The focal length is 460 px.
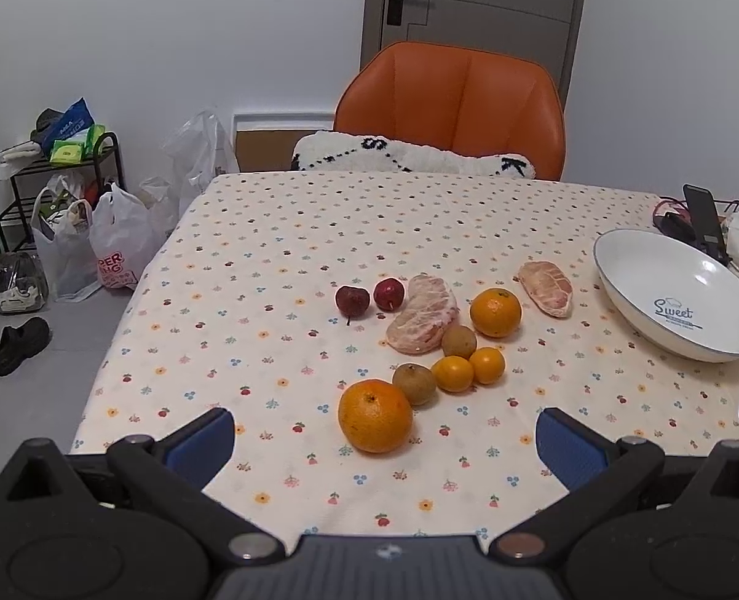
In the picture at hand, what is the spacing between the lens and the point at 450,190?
1.877 feet

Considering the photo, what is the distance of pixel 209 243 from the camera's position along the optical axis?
434mm

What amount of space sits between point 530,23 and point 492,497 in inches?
72.79

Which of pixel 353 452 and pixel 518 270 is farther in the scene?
pixel 518 270

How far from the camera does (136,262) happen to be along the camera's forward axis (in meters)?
1.414

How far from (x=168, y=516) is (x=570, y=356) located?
32.4cm

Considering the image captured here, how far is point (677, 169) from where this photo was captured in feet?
3.646

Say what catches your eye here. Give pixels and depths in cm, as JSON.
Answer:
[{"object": "big orange", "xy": [374, 415], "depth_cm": 24.1}]

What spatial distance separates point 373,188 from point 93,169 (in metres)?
1.498

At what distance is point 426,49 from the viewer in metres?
0.879

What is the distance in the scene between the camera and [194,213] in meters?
0.483

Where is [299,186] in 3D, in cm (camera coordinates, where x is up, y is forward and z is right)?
(14.1, 55.5, -8.7)

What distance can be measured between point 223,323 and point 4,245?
1.944 metres

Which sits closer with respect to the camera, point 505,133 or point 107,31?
point 505,133

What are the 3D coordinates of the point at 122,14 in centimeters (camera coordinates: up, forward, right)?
(108.7, 130.8, -95.8)

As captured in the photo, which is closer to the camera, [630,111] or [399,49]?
[399,49]

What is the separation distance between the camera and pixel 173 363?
299mm

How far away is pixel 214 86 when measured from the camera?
155.6 cm
